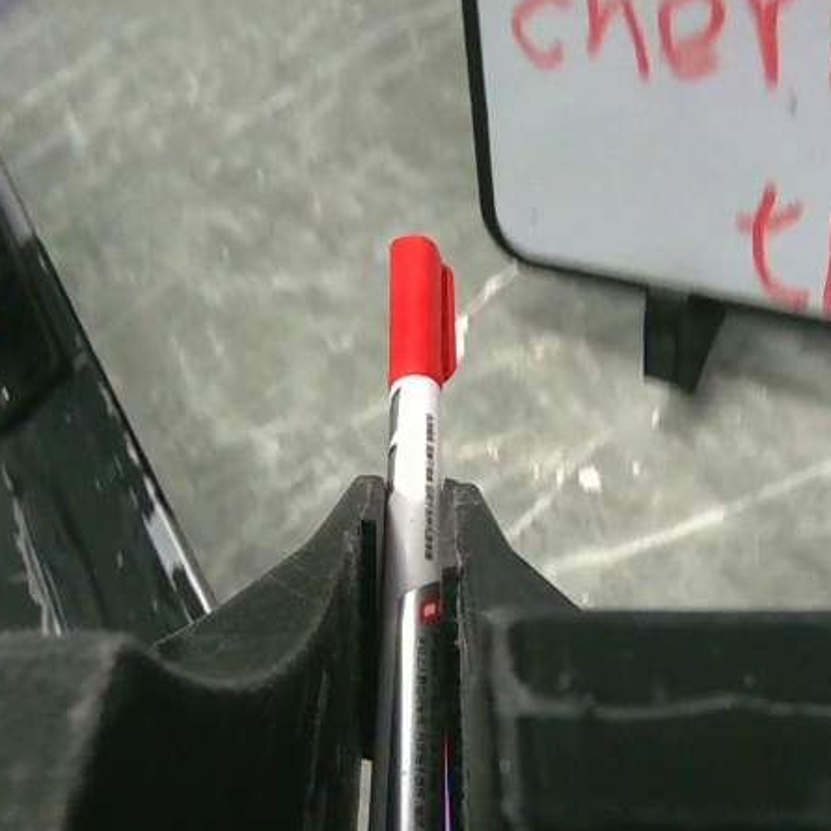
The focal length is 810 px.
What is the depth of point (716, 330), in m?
0.251
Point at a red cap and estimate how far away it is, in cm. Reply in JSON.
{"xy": [420, 274], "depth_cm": 17.6}
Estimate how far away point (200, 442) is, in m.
0.340
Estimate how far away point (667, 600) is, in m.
0.237
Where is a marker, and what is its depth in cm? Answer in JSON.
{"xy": [408, 764], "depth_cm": 10.6}
